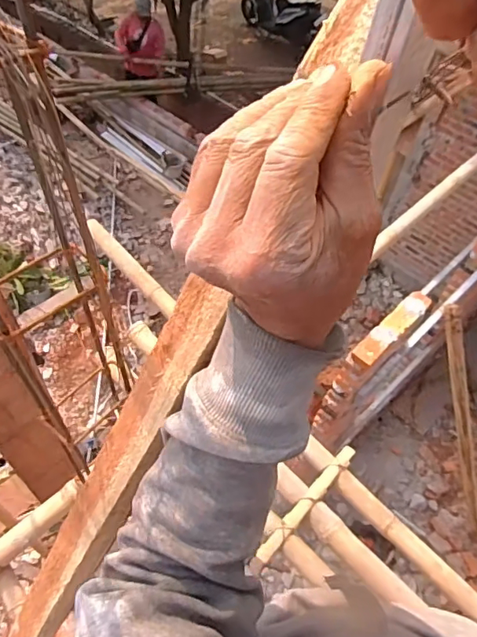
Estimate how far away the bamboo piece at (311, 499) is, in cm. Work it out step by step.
Edges: (352, 448), (258, 562)
Actual span ≈ 40.4 cm
Span in pixels = √((352 - 258)² + (562 - 448)²) = 148 px
Focal length ≈ 500 px
Distance = focal length · actual span / span in pixels = 500 · 40.4 / 148 = 136.5 cm
